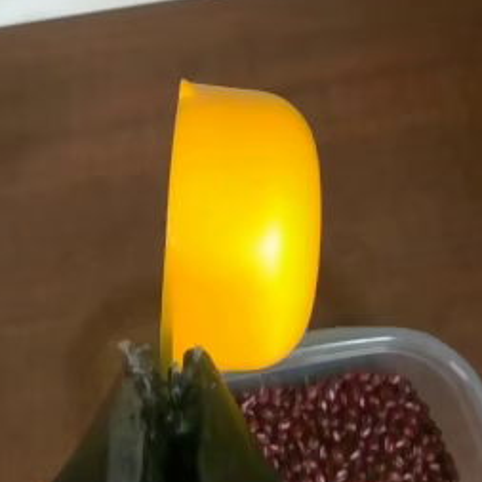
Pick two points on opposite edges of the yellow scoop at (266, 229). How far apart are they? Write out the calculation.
Actual size ~ 2.8 cm
Opposite edges: (168, 224), (319, 233)
Apparent size = sqrt((319 - 168)**2 + (233 - 224)**2) = 151 px
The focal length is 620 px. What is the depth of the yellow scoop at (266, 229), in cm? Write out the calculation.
Distance = focal length * actual size / apparent size = 620 * 2.8 / 151 = 11.5 cm
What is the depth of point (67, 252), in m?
0.391
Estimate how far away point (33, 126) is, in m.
0.440
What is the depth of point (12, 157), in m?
0.428
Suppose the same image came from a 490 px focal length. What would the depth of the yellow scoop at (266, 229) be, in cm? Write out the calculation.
Distance = focal length * actual size / apparent size = 490 * 2.8 / 151 = 9.1 cm
